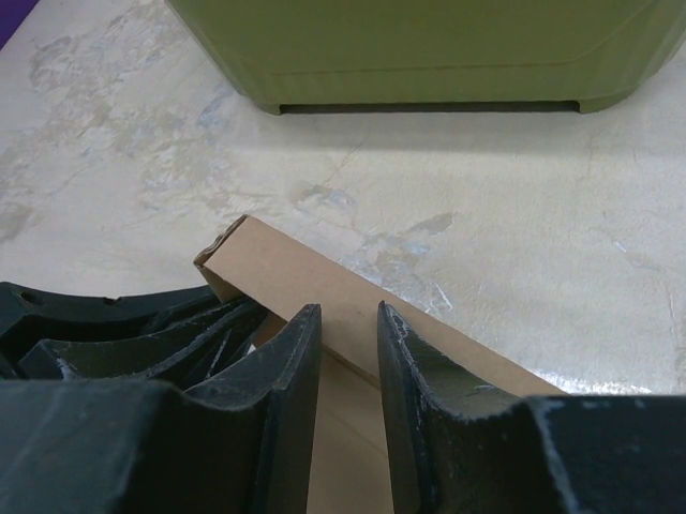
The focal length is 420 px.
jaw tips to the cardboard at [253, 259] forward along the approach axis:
2.8 centimetres
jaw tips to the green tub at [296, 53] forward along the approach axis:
20.5 centimetres
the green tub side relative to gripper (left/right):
Left
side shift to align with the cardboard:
Left by 3.8 centimetres
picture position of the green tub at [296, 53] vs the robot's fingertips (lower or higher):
Higher
